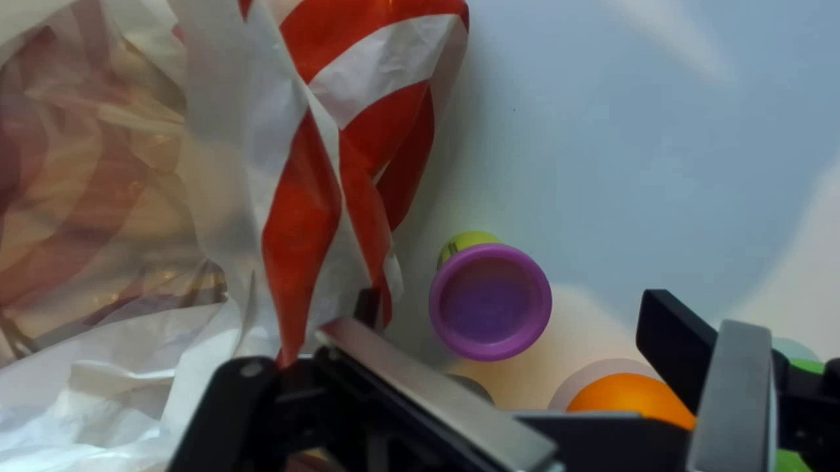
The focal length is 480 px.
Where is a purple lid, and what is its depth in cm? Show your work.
Position in the image: (491, 301)
Edges: (432, 282), (548, 323)
Apparent span = √((548 − 432)² + (323 − 282)²) = 123 px
Real span ≈ 5.0 cm
Distance from the camera = focal length × real span ÷ apparent span = 480 × 5.0 ÷ 123 = 19.5 cm
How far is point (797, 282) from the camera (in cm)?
25.8
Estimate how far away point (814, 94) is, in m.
0.233
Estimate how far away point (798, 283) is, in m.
0.258
